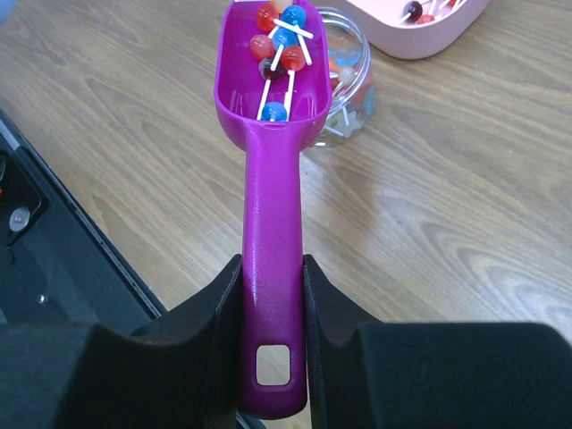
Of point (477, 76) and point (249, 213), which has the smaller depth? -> Point (249, 213).
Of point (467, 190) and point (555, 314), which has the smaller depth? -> Point (555, 314).
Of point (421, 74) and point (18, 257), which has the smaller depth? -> Point (421, 74).
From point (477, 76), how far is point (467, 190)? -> 9.1 cm.
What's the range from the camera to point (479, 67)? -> 26.5 cm.
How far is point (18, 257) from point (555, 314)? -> 49.3 cm.
